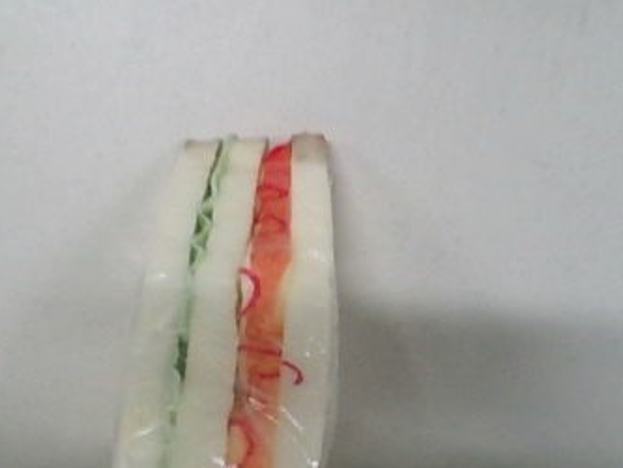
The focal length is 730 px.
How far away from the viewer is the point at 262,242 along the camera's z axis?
18.3cm

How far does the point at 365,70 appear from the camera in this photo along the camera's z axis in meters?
0.24

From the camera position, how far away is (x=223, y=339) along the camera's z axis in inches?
6.57

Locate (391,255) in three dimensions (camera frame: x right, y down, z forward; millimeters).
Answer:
(26, 7, 242)

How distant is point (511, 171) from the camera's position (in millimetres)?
241

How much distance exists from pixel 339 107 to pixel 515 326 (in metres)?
0.09

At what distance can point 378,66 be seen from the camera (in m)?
0.24

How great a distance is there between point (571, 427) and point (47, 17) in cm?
22.0

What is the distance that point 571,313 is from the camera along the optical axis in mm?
245

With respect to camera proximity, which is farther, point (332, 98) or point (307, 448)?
point (332, 98)

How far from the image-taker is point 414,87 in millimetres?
238

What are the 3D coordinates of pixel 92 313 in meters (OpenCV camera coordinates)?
(-0.074, 0.027, 0.240)

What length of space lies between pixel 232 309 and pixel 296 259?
0.067ft

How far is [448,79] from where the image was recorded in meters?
0.24

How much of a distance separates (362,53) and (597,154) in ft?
0.27

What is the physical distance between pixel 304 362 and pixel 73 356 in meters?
0.11

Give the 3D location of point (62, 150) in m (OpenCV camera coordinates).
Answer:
(-0.082, -0.027, 0.236)

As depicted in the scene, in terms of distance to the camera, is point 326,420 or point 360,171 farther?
point 360,171

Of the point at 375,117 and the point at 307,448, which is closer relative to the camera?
the point at 307,448

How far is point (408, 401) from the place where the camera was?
245 mm

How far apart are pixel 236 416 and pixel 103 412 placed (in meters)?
0.10
